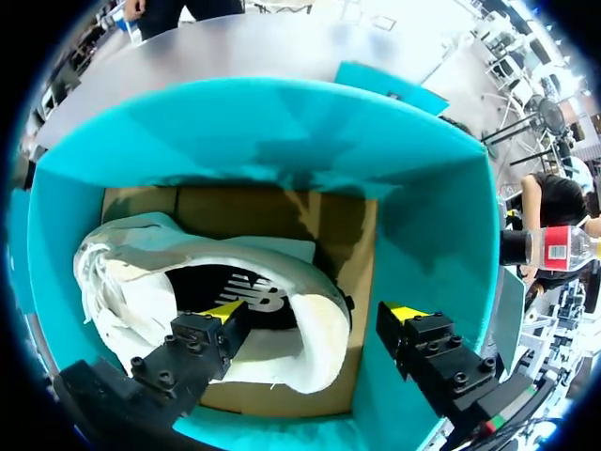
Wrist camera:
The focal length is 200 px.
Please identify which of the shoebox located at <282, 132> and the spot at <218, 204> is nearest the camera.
The shoebox located at <282, 132>.
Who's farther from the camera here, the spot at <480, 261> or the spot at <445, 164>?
The spot at <445, 164>.
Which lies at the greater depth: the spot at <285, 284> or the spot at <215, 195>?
The spot at <215, 195>.
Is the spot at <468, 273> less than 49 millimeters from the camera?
No.
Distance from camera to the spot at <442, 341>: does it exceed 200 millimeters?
No.
